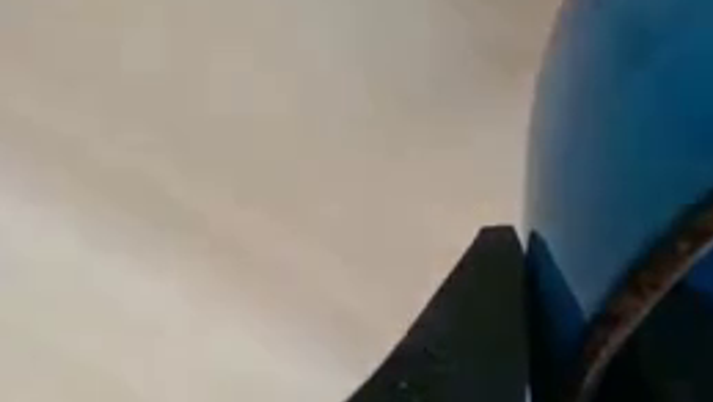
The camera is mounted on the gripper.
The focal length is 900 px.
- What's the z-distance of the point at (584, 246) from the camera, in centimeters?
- 8.2 centimeters
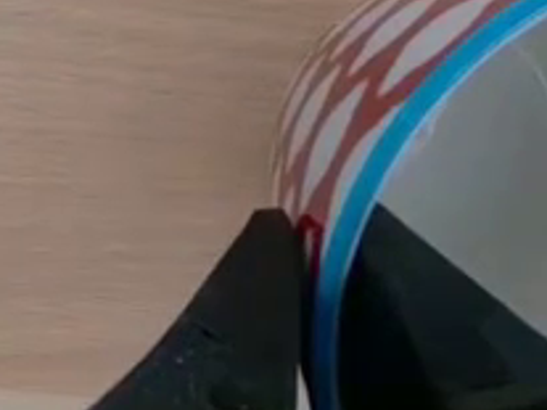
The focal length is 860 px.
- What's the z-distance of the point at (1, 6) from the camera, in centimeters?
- 17.6 centimeters
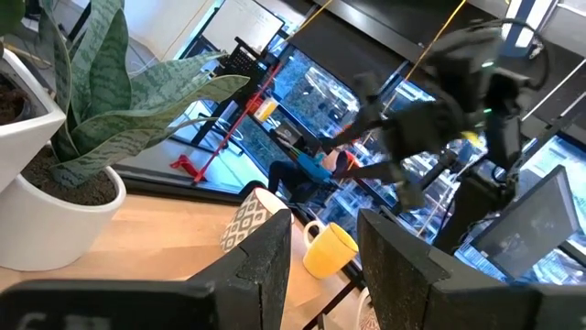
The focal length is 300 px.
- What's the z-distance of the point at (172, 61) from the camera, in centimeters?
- 27.9 centimeters
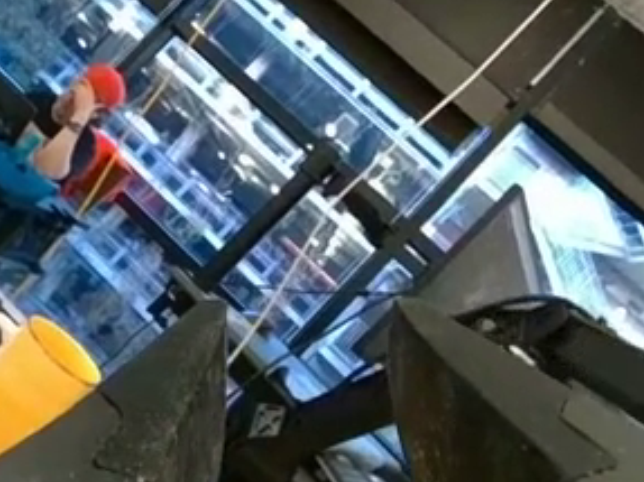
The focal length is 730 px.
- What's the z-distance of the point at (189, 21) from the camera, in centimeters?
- 328.5 centimeters
